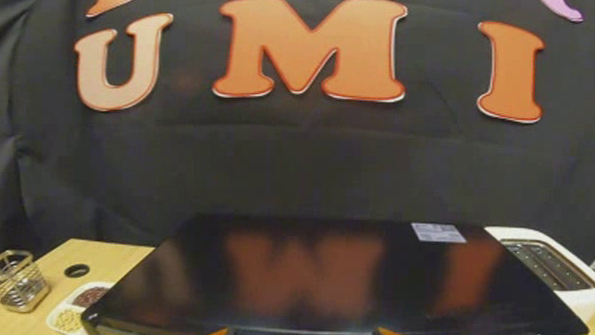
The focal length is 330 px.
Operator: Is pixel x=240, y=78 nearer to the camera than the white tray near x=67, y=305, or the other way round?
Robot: The white tray near x=67, y=305.
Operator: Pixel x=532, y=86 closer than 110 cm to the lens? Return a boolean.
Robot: True
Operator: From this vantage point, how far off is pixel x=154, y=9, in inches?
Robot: Approx. 24.0 in.
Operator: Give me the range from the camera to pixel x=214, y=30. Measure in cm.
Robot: Approx. 61.5 cm.
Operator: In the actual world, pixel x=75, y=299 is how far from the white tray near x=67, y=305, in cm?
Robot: Approx. 3.4 cm.
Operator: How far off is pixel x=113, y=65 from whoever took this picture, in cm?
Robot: Approx. 66.3 cm.
